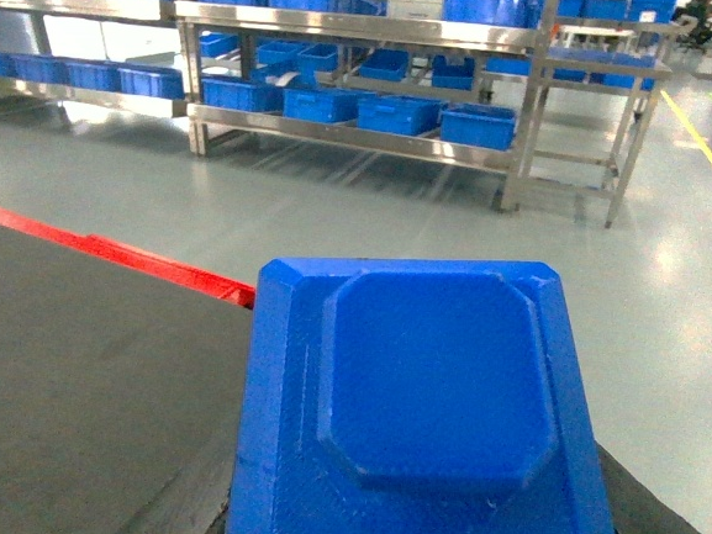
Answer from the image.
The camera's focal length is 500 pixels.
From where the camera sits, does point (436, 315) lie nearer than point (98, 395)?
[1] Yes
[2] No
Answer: [1] Yes
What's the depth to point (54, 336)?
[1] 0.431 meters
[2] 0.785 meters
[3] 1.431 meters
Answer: [1] 0.431 meters
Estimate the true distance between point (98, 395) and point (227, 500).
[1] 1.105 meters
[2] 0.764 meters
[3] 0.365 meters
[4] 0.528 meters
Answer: [3] 0.365 meters
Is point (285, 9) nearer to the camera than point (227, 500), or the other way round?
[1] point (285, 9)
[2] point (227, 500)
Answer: [2] point (227, 500)
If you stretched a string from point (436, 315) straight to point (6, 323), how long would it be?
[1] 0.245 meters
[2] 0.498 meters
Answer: [2] 0.498 meters
